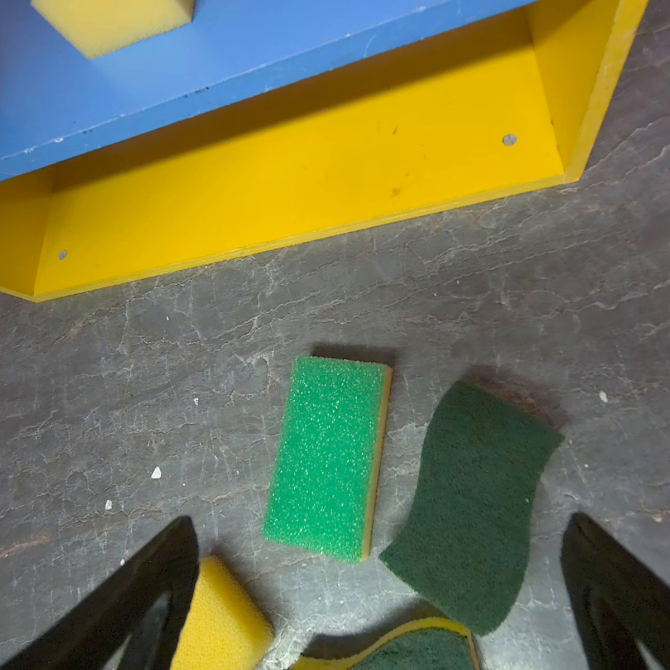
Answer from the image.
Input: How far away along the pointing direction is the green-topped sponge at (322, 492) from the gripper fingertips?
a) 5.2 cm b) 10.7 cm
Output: b
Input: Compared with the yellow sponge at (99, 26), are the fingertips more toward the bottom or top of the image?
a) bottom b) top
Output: a
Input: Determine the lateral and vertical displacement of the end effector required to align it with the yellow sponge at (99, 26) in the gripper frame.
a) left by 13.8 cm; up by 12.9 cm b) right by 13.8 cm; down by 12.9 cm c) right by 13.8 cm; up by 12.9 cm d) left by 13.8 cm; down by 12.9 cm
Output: a
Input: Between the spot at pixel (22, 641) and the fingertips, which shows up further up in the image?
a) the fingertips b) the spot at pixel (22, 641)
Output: a
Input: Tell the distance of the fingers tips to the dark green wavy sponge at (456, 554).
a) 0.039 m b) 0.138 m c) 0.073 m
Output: b
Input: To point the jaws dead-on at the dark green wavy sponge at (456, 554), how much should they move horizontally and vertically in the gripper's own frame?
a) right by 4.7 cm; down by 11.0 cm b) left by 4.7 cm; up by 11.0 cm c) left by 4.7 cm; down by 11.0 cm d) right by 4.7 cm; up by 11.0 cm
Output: a
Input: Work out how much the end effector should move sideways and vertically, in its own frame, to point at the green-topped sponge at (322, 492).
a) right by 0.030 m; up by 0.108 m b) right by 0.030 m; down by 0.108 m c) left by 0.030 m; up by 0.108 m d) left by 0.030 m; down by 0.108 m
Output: d
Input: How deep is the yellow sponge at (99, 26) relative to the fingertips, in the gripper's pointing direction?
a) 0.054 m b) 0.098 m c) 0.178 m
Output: c
